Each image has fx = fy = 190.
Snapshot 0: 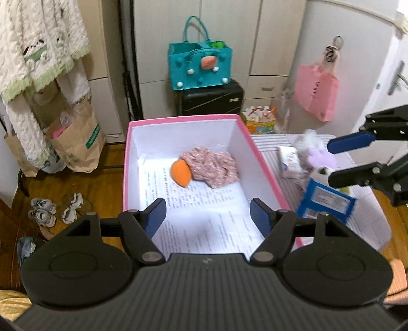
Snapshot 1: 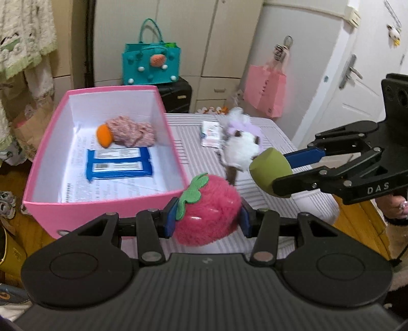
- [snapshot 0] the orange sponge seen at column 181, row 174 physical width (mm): 38
